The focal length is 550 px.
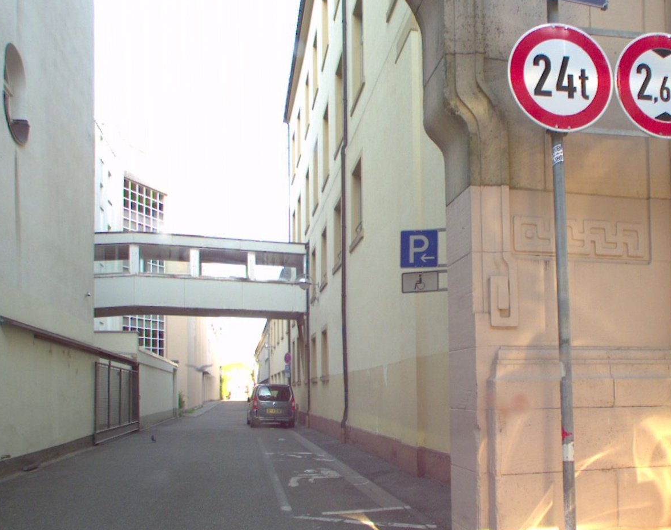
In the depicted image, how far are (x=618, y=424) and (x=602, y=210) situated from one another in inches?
51.8

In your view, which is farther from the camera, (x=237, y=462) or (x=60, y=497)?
(x=237, y=462)

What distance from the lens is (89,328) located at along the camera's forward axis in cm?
1347

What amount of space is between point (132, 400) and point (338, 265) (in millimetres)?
8927

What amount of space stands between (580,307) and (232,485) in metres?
5.71

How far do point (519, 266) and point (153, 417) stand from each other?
72.6 ft

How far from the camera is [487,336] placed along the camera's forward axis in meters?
3.12

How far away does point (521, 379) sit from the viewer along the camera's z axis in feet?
9.76

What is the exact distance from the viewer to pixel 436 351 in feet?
24.3

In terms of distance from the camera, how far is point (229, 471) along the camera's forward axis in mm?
8773

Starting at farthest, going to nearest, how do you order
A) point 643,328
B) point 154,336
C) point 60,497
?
point 154,336
point 60,497
point 643,328

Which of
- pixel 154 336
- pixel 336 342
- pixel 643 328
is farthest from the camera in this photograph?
pixel 154 336

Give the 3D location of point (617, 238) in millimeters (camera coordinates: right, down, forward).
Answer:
(1753, -161, 3404)

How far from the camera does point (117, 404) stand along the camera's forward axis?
18878 mm

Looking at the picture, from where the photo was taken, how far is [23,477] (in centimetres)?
827

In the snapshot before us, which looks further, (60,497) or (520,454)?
(60,497)

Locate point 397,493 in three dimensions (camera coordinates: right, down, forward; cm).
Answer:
(77, 281, 650)

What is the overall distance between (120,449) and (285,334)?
845 inches

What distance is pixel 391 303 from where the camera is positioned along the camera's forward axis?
979 centimetres

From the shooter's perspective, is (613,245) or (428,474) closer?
(613,245)

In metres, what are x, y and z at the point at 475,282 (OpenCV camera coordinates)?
(0.81, 0.10, 3.17)

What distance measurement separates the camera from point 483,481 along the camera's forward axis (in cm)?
291

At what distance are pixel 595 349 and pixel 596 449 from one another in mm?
589
